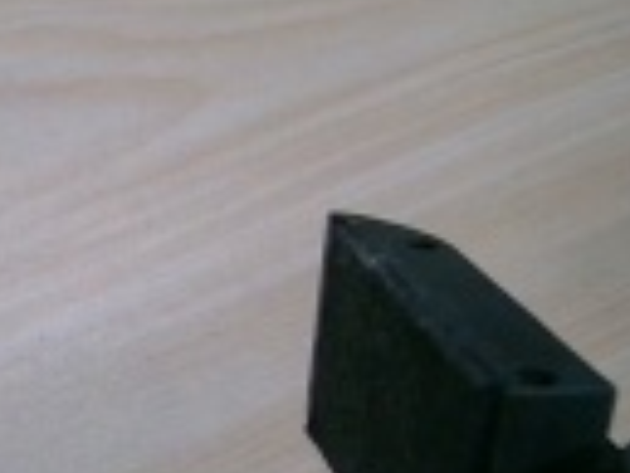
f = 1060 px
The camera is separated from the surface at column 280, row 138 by 9.6 inches.
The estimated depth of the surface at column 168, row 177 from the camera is 8.8 inches.
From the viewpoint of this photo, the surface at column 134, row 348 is 7.6 inches away.
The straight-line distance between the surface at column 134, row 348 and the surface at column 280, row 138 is 2.8 inches.
